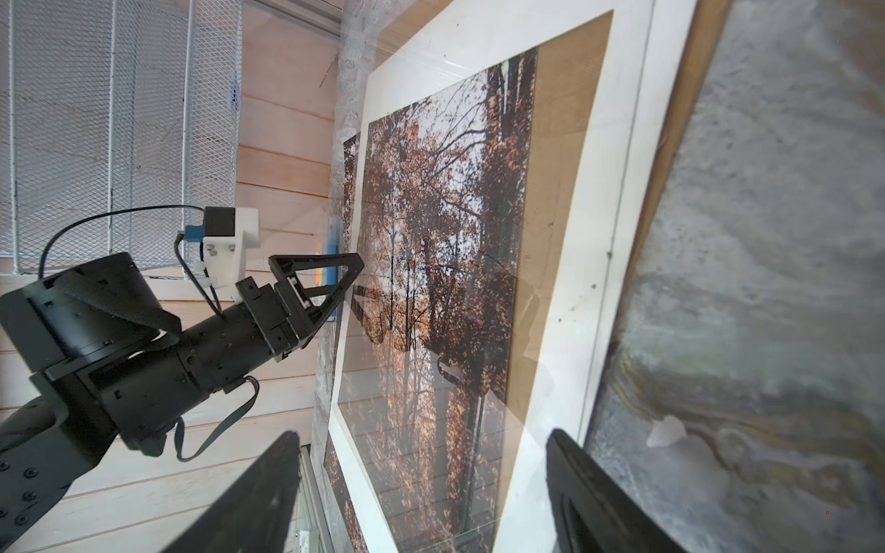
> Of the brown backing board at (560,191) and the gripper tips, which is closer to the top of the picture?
the brown backing board at (560,191)
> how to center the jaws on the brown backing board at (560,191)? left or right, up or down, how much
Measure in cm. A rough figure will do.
right 6 / up 6
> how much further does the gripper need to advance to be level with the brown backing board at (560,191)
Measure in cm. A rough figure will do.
6
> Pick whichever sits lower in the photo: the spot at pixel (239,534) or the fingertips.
the spot at pixel (239,534)
